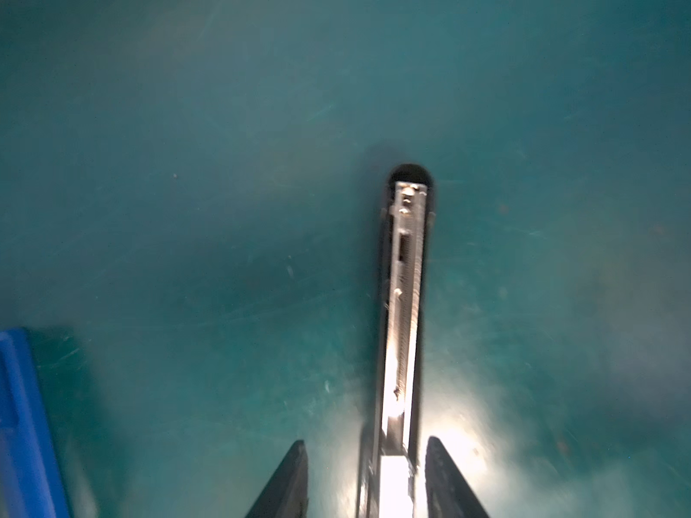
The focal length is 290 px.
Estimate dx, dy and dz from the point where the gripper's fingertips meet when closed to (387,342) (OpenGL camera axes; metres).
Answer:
(0.015, 0.017, -0.052)

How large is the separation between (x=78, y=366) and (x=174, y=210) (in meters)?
0.100

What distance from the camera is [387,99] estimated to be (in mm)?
175

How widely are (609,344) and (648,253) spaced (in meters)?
0.058

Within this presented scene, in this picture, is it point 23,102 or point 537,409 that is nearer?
point 537,409

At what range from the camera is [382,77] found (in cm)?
17.5

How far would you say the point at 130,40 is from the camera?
183 mm

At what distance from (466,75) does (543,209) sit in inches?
3.45

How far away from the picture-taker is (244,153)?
17.7 centimetres

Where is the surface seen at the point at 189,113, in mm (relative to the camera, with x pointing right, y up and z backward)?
(-88, 78, -179)

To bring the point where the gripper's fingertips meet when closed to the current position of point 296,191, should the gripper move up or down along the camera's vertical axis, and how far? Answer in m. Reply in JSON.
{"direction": "up", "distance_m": 0.092}

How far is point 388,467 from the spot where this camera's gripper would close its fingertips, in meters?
0.065

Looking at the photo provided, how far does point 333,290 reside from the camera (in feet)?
0.561

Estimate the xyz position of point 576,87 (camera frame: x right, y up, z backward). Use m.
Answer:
(0.140, 0.096, -0.170)

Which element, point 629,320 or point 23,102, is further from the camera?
point 23,102

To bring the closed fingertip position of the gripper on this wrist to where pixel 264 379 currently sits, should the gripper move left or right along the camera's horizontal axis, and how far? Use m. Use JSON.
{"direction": "left", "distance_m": 0.053}

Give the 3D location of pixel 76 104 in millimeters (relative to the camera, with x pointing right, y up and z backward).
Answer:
(-152, 82, -182)

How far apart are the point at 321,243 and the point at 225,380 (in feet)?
0.305

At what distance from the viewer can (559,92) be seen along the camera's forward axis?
170mm

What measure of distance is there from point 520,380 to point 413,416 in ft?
0.242

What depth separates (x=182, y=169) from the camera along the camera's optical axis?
0.178m

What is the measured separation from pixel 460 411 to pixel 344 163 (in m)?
0.154

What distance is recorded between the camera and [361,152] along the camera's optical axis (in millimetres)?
174

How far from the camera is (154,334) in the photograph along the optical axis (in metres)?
0.174
